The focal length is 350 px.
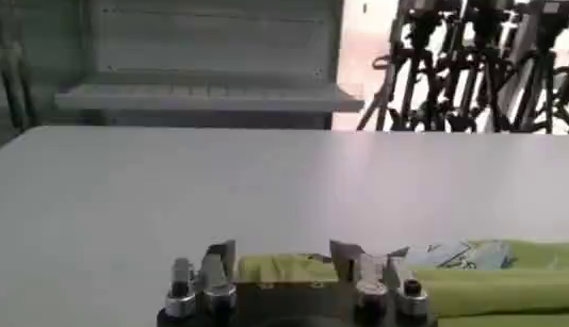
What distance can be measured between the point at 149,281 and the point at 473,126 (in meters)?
1.510

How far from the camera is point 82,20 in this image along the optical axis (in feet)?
3.779

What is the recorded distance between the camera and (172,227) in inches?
12.36

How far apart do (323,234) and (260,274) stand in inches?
3.29

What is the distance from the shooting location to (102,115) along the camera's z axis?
4.227 ft

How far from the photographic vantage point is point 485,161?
0.540 meters

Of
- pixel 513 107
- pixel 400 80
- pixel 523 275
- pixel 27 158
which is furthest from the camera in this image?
pixel 513 107

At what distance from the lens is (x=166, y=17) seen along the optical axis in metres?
1.235

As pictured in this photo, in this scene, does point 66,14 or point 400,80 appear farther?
point 400,80

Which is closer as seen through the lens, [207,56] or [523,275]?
[523,275]

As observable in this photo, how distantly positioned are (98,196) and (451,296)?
0.328m

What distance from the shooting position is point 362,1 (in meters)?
1.408

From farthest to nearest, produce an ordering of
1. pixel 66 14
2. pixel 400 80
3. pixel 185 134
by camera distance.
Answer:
pixel 400 80
pixel 66 14
pixel 185 134

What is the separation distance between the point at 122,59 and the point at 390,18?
105.0 cm

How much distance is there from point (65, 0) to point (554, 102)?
5.842 ft

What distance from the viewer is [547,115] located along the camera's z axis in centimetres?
145.2

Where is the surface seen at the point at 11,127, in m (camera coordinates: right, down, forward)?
(-1.010, -0.134, 1.232)

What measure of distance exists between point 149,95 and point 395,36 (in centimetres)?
71.2

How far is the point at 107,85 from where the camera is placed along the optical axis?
107.2 centimetres

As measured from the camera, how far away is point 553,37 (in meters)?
1.373

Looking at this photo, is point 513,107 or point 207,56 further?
point 513,107

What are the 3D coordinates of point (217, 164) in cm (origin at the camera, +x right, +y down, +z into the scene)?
(-8.6, 0.1, 44.9)

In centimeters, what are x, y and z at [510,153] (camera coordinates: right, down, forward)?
(36.1, -1.5, 58.1)
